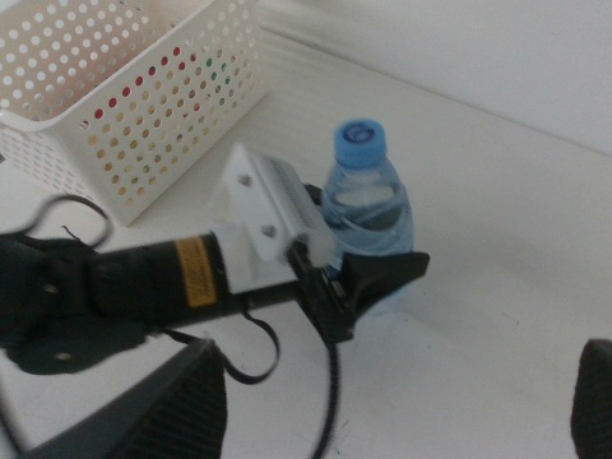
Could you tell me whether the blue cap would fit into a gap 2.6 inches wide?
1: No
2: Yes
2: Yes
